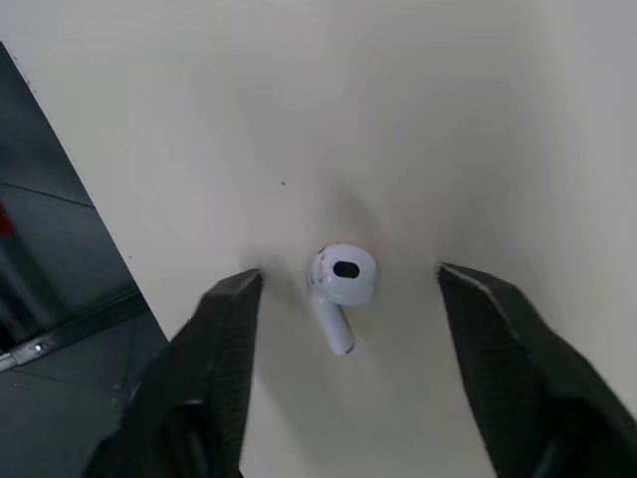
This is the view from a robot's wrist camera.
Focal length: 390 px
1. Distance, the spot at (x=406, y=255) to the loose white earbud at (x=338, y=285)?
around 2.0 cm
2. How far away does the spot at (x=550, y=221) sit from the point where this was shot?
around 10.2 cm
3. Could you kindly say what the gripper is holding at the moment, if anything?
The gripper isn't holding anything, as its fingers are open.
4. Give me the depth of the spot at (x=494, y=26).
around 9.1 cm
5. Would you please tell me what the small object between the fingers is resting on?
A pale flat surface
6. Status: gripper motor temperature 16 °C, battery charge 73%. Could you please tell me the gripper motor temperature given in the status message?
The gripper motor temperature is 16 °C.
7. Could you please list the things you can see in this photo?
I can see a white earbud, a pale flat surface, two dark gripper fingers and a dark area at the left edge.
8. Less than 7 cm from the camera: is that where the loose white earbud at (x=338, y=285) is?
no
